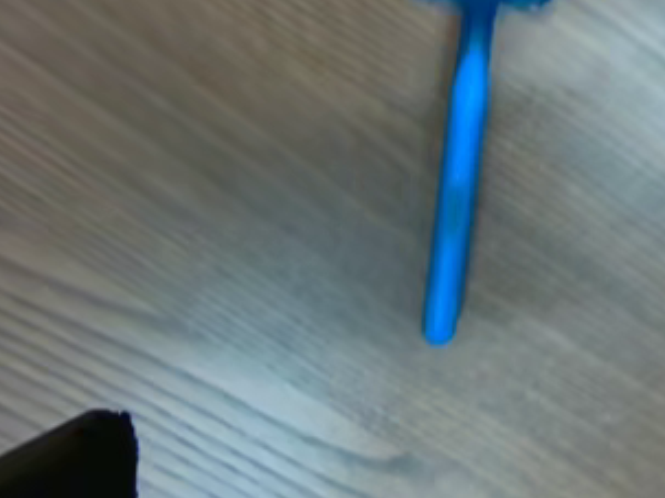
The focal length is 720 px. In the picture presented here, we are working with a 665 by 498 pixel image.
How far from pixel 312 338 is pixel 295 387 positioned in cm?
1.9

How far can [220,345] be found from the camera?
0.808 feet

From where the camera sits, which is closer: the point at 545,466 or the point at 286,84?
the point at 286,84

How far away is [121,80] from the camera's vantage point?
22.6cm

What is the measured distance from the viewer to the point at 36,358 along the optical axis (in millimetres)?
260

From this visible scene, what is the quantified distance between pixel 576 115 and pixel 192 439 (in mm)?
167

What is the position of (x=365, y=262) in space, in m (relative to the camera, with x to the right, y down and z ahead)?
(0.011, 0.004, 0.229)

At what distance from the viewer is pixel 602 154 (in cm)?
20.4

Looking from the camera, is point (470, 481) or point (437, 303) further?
point (470, 481)

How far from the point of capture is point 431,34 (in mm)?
204

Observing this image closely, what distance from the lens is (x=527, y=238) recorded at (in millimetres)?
216

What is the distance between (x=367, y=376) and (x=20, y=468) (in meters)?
0.164

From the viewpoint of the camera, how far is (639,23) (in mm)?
191

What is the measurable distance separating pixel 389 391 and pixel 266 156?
86 millimetres

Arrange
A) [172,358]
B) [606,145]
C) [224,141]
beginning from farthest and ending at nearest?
[172,358]
[224,141]
[606,145]

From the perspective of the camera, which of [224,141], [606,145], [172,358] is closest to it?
[606,145]

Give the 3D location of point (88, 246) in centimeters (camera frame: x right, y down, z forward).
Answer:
(-7.5, -0.1, 24.4)

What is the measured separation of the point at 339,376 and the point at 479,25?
0.400ft

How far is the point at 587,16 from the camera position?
194 mm

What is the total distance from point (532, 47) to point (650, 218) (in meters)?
0.064

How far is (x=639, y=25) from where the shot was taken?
0.628ft

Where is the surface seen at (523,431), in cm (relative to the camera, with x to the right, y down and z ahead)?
(6.4, 6.1, 23.6)

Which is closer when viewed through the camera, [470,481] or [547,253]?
[547,253]
